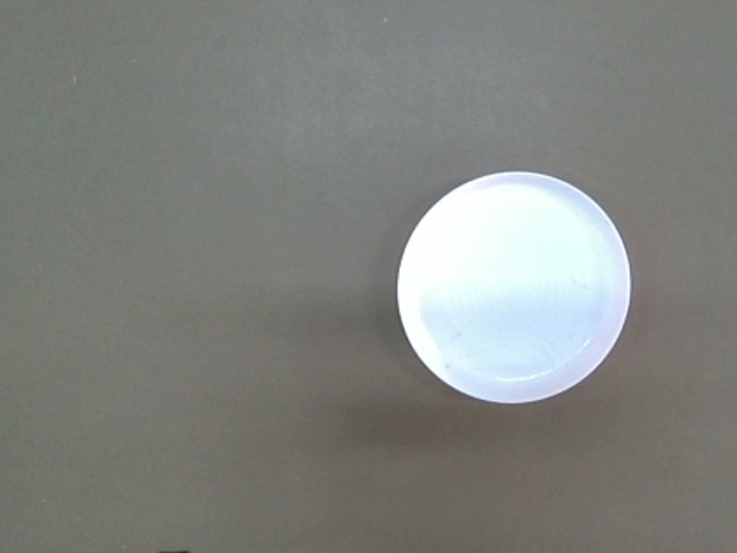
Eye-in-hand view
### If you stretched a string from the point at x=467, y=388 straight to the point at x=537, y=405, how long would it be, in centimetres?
6.5 centimetres

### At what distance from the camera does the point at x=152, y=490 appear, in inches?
23.2 inches

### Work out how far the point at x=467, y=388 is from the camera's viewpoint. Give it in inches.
21.5 inches

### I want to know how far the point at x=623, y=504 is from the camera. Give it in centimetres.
55.9 centimetres

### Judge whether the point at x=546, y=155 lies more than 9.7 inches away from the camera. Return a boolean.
true

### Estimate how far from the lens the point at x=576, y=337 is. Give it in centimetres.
54.2 centimetres

